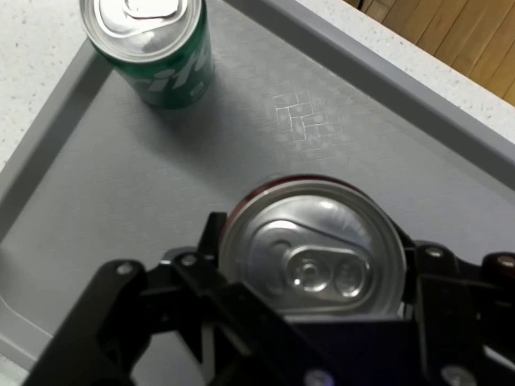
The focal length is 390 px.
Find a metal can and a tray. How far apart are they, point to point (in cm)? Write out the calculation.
Metal can: pixel (311, 248), depth ≈ 12.7 cm
Tray: pixel (121, 172), depth ≈ 27.6 cm
Difference across the image ≈ 10.4 cm
Depth difference = 27.6 - 12.7 = 14.9 cm
Distance = sqrt(difference across the image^2 + depth difference^2) = sqrt(10.4^2 + 14.9^2) = 18.2 cm
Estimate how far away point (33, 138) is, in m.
0.257
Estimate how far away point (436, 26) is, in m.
1.109
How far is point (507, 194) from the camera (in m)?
0.280
